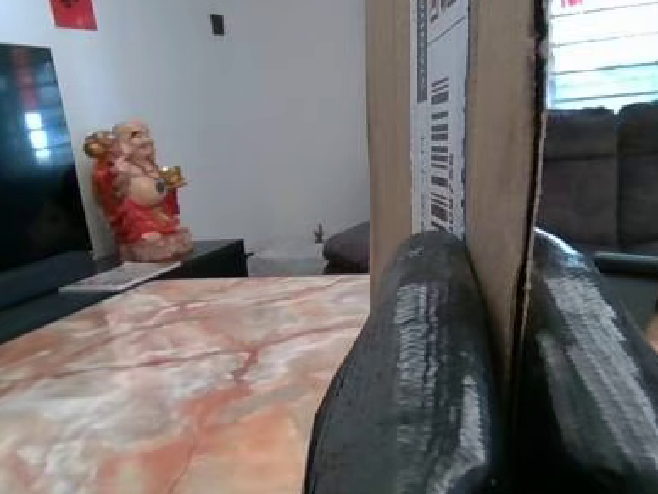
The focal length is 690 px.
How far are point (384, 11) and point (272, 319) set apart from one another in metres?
0.638

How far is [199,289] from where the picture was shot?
0.964 m

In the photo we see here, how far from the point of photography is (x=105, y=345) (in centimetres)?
76.8

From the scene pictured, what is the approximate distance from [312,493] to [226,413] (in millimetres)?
485

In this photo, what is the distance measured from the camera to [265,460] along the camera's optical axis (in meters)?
0.451

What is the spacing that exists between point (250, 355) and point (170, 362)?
3.14 inches

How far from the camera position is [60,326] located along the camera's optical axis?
0.872 meters

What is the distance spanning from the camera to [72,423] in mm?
553

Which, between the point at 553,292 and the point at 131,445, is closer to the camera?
the point at 553,292

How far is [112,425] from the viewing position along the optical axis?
539 mm

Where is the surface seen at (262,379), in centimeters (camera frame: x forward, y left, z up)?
(59.5, 5.8, -11.5)

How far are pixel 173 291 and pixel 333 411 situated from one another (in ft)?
3.095

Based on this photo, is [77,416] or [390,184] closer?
[390,184]

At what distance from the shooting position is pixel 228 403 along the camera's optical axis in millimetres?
553

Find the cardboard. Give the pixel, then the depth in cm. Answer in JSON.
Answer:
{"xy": [453, 50], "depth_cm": 11.3}

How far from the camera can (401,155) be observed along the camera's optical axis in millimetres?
155

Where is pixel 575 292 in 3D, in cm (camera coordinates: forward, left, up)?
(7.2, -2.6, -0.5)
